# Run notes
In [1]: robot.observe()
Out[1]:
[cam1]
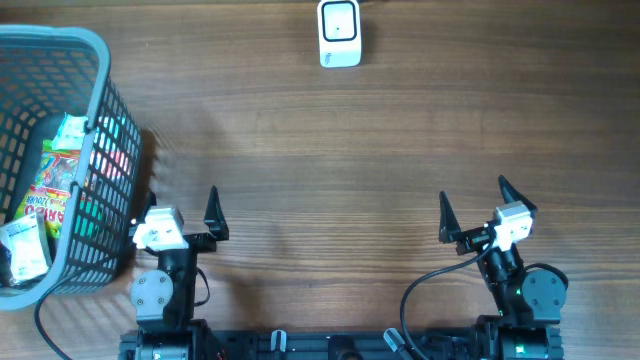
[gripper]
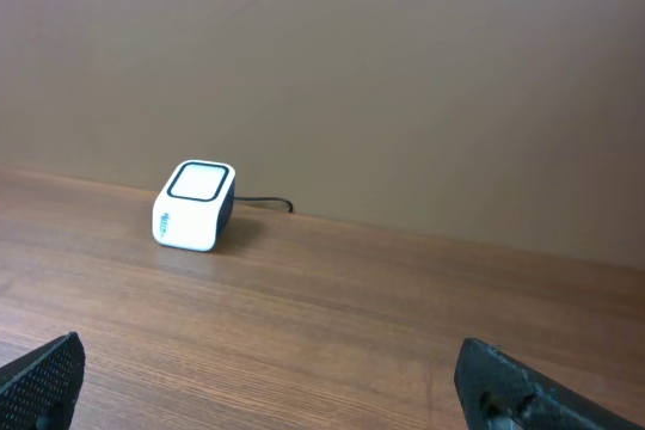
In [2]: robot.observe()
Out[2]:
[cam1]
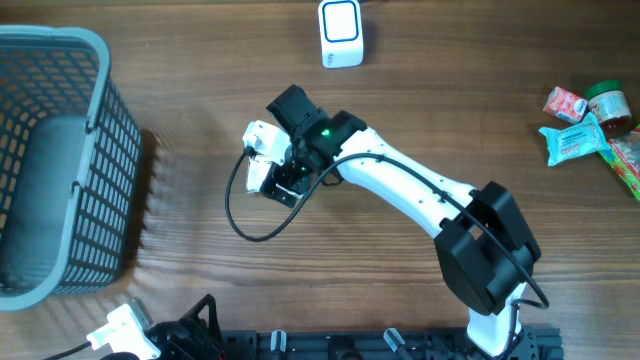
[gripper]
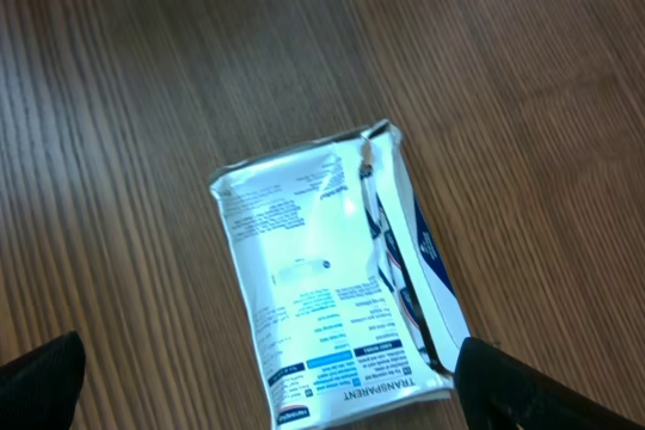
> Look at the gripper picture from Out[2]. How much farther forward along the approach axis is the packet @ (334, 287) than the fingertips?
Along where the gripper points, the separation between its tips and the packet @ (334, 287) is 59 millimetres.
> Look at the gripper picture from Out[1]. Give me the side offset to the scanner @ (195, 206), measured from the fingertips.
Laterally, the scanner @ (195, 206) lies away from the gripper tips by 99 millimetres to the left.
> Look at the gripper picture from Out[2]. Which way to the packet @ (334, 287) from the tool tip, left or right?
The lateral correction needed for the packet @ (334, 287) is to the right.
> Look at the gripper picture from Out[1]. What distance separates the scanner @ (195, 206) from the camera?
The scanner @ (195, 206) sits 501 millimetres from the camera.
